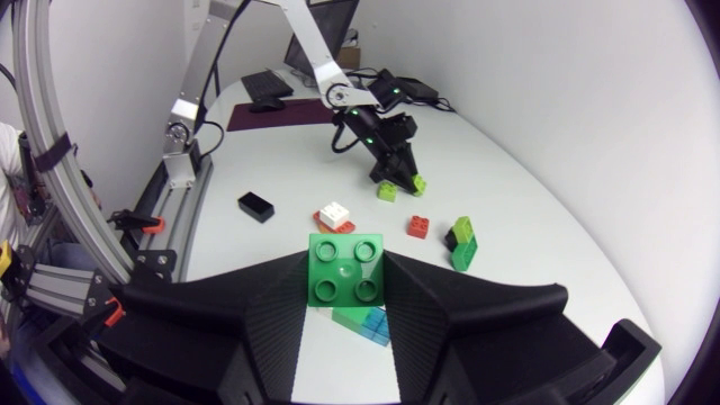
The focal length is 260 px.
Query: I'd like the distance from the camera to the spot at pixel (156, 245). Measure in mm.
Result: Approx. 293 millimetres.
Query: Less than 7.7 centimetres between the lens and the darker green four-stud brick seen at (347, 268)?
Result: No.
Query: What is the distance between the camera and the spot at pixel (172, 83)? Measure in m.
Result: Approx. 1.867 metres.
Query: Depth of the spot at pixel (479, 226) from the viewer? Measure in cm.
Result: Approx. 44.9 centimetres.
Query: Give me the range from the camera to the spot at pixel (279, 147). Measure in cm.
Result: Approx. 61.8 centimetres.
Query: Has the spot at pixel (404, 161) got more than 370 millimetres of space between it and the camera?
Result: Yes.
